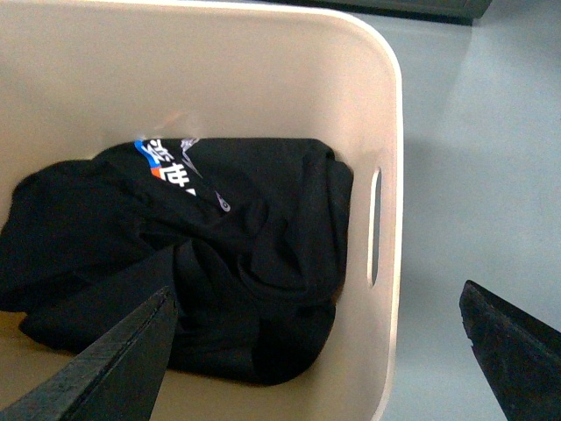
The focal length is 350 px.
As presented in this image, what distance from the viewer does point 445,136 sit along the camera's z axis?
17.83 inches

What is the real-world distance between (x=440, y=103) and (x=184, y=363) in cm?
44.2

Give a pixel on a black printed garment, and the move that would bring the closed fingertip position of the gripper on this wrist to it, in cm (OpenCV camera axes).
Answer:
[220, 246], offset (-6.9, 1.0, 25.3)

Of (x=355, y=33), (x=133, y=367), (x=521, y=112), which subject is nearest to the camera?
(x=133, y=367)

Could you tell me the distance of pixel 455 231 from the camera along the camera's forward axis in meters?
0.418

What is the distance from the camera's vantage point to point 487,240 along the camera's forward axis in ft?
1.358

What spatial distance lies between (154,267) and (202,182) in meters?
0.111

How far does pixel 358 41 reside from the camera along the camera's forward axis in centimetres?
22.9

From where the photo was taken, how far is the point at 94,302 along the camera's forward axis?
0.316 meters

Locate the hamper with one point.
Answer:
(264, 79)

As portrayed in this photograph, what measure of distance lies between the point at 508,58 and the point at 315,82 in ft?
1.201

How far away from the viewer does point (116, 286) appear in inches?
12.53

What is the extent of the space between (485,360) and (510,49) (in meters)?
0.555

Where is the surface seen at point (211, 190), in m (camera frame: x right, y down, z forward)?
(-0.075, -0.026, 0.379)

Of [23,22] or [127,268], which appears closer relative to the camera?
[23,22]

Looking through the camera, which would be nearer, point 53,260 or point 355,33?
point 355,33

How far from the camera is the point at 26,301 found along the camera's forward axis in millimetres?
344

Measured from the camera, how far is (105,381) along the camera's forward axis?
0.219ft

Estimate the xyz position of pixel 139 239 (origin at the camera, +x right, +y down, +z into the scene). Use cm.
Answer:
(-13.3, 2.3, 32.8)
